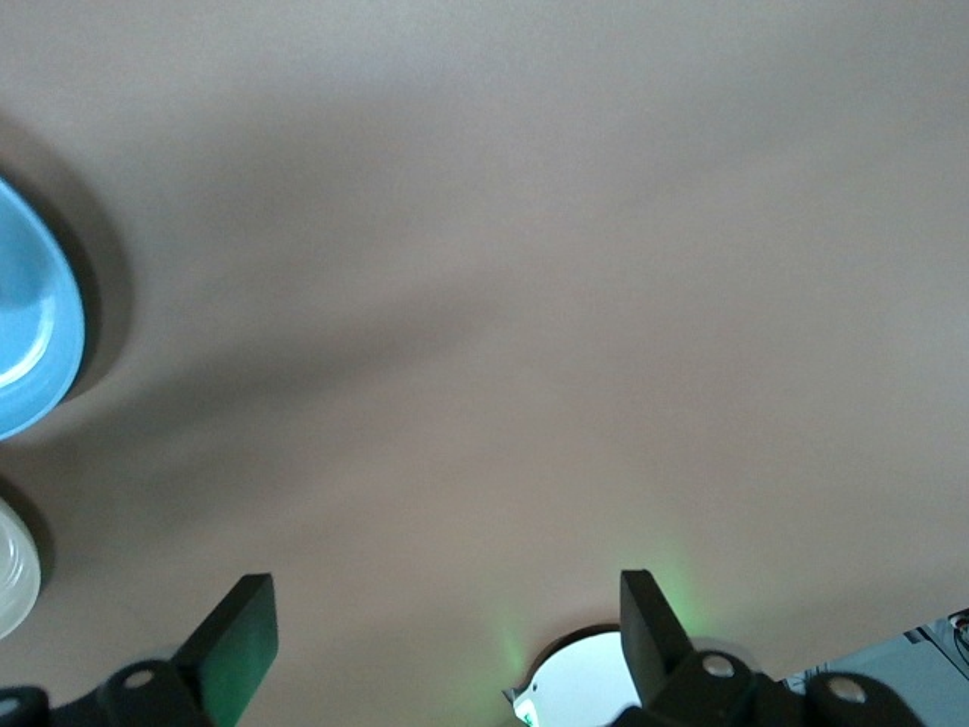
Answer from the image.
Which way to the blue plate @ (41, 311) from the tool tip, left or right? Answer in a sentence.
I'd say left.
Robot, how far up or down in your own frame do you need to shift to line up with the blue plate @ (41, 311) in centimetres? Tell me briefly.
Just 7.1 cm up.
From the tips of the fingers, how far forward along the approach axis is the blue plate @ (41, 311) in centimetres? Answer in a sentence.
That'd be 17.4 cm.
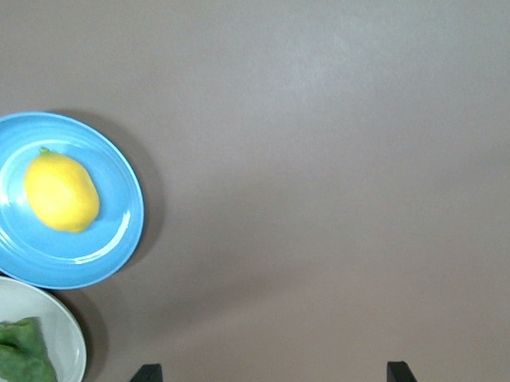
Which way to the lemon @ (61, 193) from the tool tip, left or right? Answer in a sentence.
I'd say left.
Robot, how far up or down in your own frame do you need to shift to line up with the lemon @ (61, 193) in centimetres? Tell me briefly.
Just 7.0 cm up.
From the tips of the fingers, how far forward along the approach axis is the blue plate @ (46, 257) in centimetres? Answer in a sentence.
That'd be 28.8 cm.
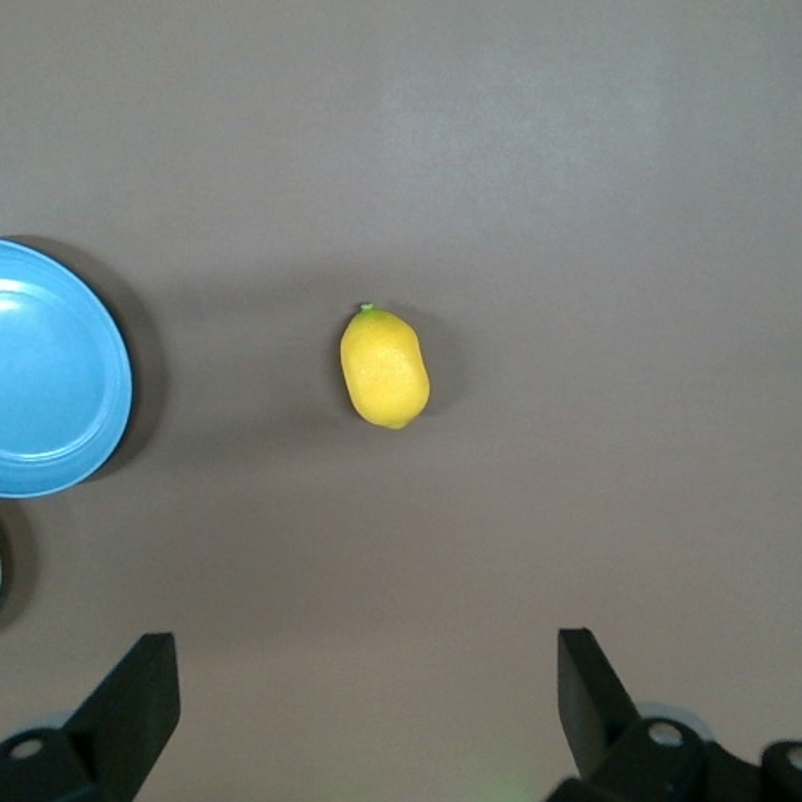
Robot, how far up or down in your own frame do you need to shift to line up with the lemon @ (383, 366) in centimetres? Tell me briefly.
Just 5.2 cm up.
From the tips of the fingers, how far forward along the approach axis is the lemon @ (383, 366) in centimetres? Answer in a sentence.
That'd be 29.1 cm.
